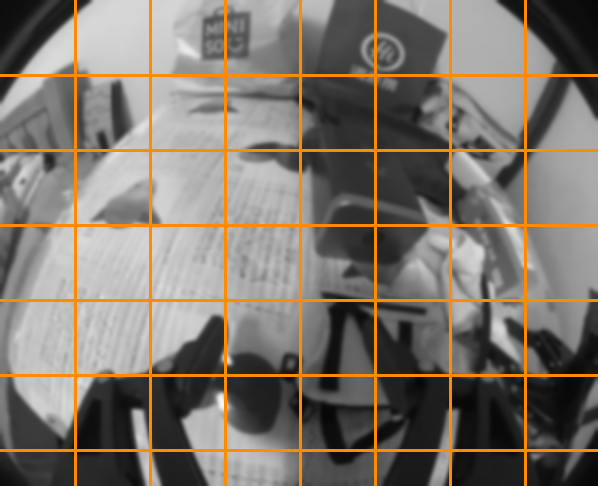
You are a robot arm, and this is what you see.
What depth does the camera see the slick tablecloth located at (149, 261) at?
152 mm

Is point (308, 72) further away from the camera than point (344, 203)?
yes

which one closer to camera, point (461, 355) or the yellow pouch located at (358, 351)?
the yellow pouch located at (358, 351)

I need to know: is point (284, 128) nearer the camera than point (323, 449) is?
no

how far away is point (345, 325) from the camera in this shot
136 mm

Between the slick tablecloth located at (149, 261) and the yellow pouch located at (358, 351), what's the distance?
162 mm

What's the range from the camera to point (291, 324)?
139 mm

